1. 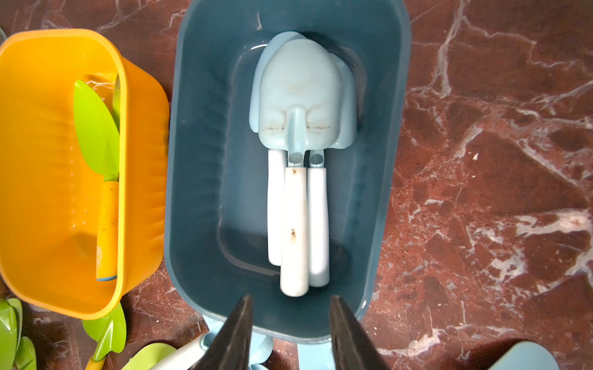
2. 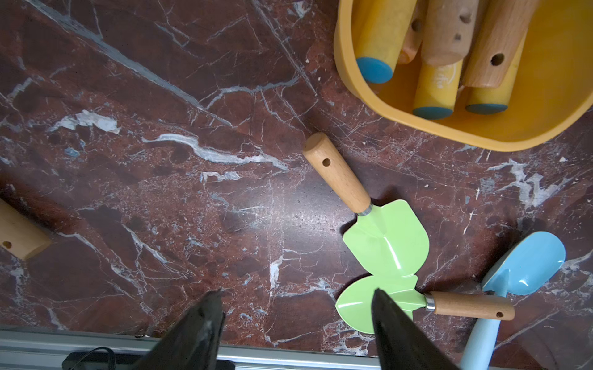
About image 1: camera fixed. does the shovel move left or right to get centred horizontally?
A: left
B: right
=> B
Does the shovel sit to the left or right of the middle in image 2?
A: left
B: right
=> B
